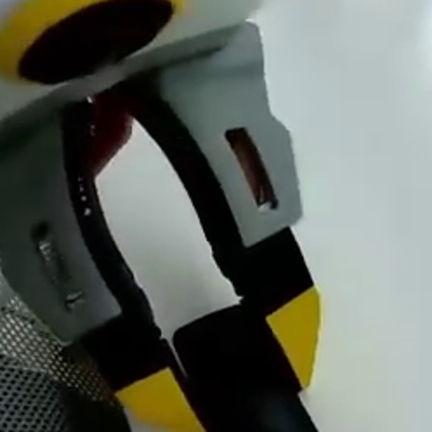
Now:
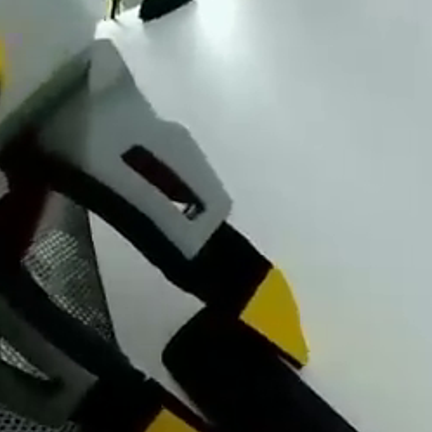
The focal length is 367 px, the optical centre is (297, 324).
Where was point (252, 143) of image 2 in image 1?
hidden
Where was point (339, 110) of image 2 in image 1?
[336, 134]
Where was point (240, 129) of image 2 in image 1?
hidden
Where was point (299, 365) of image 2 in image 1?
[300, 387]
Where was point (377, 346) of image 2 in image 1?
[370, 369]
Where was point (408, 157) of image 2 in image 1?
[401, 187]
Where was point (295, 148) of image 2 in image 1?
hidden
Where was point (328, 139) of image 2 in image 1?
[325, 163]
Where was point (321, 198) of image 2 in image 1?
[318, 222]
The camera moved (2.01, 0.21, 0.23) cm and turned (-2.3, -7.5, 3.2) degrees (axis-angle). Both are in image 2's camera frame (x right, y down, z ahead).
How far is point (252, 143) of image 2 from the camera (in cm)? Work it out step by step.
Match in image 1: hidden, so can't triangulate
Depth ≈ 20.7 cm
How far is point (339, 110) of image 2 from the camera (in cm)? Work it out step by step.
Match in image 1: (336, 134)
Lens distortion: too large to triangulate
Depth ≈ 21.2 cm
